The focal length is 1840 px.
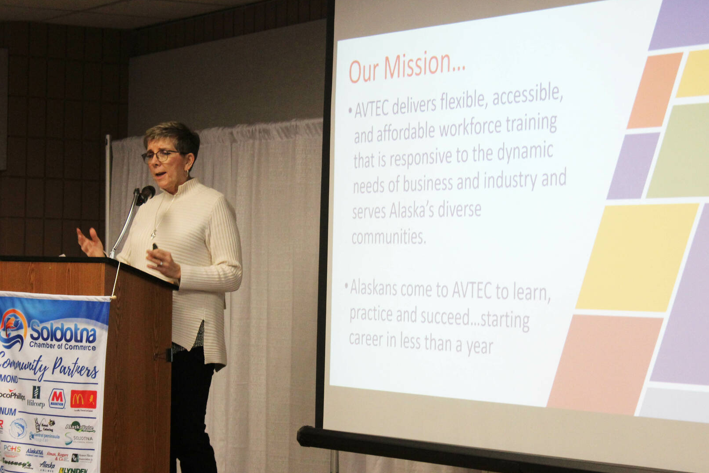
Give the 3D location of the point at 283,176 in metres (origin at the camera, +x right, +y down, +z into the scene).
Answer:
(-0.33, -0.28, 8.61)

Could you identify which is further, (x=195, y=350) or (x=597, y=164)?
(x=195, y=350)

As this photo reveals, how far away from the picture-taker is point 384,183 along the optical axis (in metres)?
5.93

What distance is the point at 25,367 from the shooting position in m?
5.69

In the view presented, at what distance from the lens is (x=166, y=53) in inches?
430

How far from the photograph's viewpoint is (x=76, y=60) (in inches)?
437

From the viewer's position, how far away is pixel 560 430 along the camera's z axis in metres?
5.15

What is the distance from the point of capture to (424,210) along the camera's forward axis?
18.8 ft

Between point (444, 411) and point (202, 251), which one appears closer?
point (444, 411)

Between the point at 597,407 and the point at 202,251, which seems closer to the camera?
the point at 597,407

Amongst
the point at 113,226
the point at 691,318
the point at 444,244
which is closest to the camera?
the point at 691,318

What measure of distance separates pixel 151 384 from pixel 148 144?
1292 millimetres

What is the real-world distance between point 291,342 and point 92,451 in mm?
3014

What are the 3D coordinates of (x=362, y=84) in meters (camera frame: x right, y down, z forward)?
(0.03, -0.50, 6.06)

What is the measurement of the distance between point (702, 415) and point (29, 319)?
216 cm

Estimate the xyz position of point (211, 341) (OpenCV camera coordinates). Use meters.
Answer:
(-0.51, 0.37, 6.60)

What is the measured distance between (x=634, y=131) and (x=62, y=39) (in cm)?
660

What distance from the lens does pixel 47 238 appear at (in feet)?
35.5

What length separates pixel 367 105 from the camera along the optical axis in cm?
603

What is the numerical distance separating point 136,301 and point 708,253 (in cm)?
199

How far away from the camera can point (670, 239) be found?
15.9ft

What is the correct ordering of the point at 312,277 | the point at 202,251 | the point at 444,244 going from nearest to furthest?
the point at 444,244 < the point at 202,251 < the point at 312,277

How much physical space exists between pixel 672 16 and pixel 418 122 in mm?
1116
